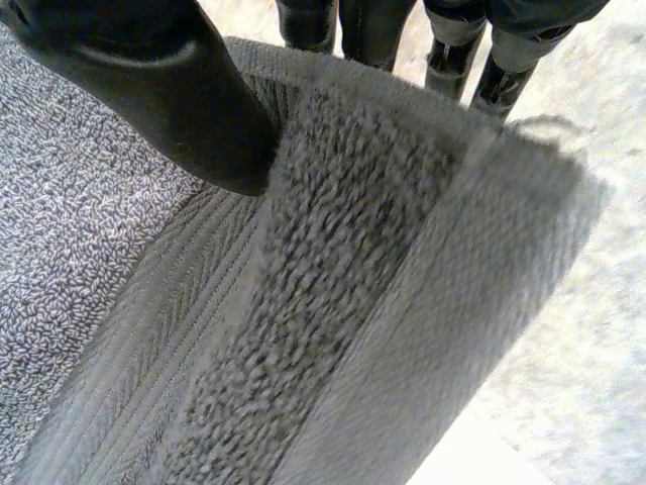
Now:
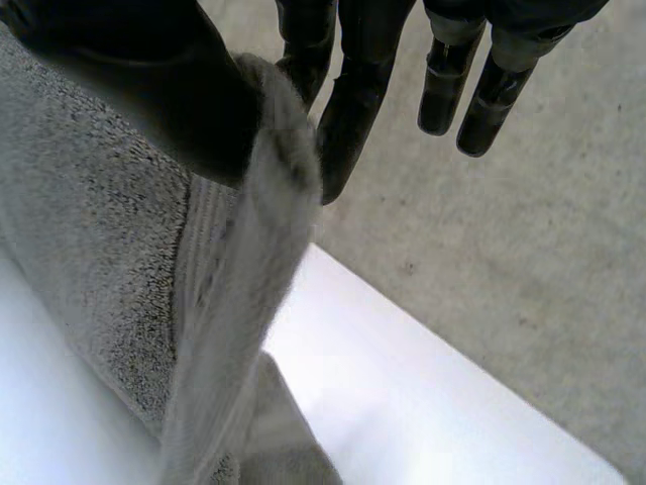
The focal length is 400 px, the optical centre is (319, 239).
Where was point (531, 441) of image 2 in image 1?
[484, 468]
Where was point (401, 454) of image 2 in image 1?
out of view
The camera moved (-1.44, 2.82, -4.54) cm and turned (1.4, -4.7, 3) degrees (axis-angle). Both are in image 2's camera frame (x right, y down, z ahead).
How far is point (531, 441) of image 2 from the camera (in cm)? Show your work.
Match in image 1: (484, 468)
Lens distortion: small
Without the rotation = (484, 468) rotated by (-1.4, 4.7, -3) degrees = (540, 480)
Parallax in y = 480 − 441 = 39 px
Pixels from centre = 480 − 239 = 241 px
Depth = (focal length × move down − pixels from centre × move ahead) / parallax = (400 × 2.82 − 241 × (-4.54)) / 39 = (1128 − (-1094.14)) / 39 = 2222.14 / 39 = 57.0 cm
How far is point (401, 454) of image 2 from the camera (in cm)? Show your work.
Match in image 1: out of view, so can't triangulate
Estimated depth ≈ 44.7 cm
